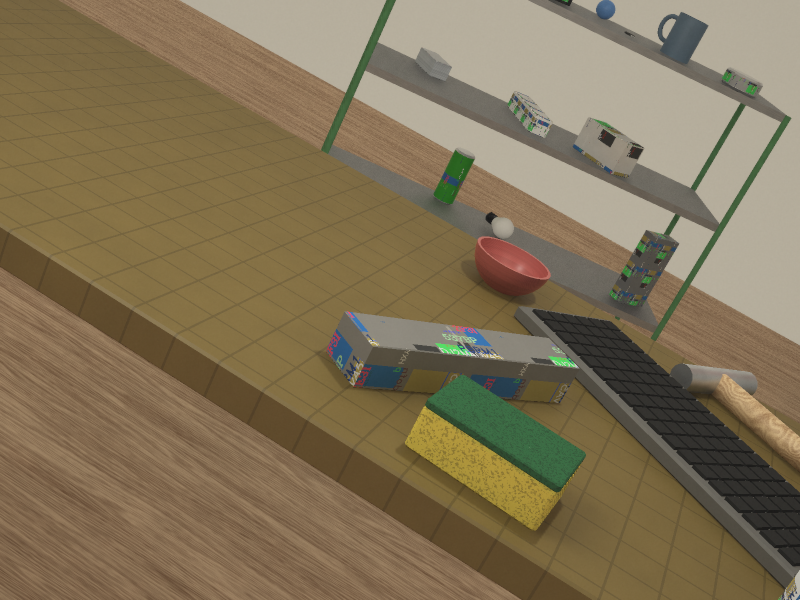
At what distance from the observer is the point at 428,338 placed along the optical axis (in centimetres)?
79.8

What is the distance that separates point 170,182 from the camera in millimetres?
947

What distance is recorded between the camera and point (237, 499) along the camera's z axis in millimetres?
2204

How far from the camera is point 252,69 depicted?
5308 millimetres

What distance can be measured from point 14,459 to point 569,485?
150.8cm

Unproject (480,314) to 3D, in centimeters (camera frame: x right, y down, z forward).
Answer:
(7.4, 1.3, 99.4)

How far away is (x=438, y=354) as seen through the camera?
78.4 cm

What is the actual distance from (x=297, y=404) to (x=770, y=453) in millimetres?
515

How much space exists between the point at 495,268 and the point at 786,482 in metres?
0.326

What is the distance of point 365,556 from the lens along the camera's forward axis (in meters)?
2.224

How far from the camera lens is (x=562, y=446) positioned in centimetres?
72.9

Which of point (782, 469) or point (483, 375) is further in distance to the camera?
point (782, 469)

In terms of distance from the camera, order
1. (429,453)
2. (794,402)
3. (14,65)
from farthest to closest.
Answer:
(794,402)
(14,65)
(429,453)

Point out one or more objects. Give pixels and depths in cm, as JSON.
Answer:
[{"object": "box", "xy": [447, 357], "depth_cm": 79.1}, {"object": "sponge", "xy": [495, 450], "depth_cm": 69.1}]

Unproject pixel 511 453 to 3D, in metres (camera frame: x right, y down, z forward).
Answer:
(0.071, 0.098, 0.688)

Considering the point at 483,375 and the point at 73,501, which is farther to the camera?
the point at 73,501

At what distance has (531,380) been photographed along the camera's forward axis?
85.6 cm

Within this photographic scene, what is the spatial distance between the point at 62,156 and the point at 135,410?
150.2 cm
